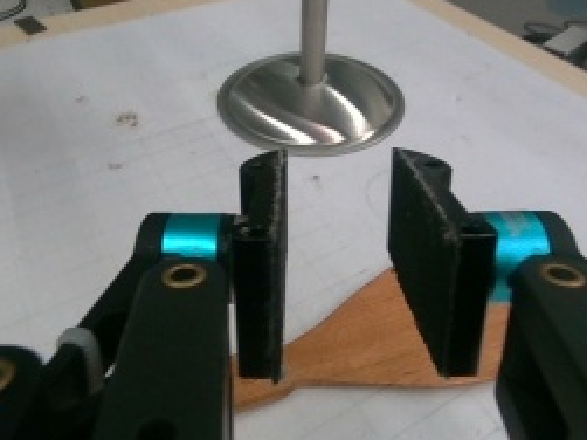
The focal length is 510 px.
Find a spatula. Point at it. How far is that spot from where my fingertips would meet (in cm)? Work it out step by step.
Where the fingertips would meet: pixel (327, 214), depth ~ 11.2 cm
Spatula: pixel (365, 345), depth ~ 23.0 cm
Forward = object depth - fingertip depth = 23.0 - 11.2 = 11.8 cm
Right of the fingertips ~ 2.7 cm
Down from the fingertips ~ 6.8 cm
Straight-line distance = sqrt(forward**2 + right**2 + down**2) = sqrt(11.8**2 + 2.7**2 + 6.8**2) = 13.9 cm
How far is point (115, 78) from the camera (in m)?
0.435
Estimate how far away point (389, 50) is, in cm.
46.7
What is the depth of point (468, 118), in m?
0.380
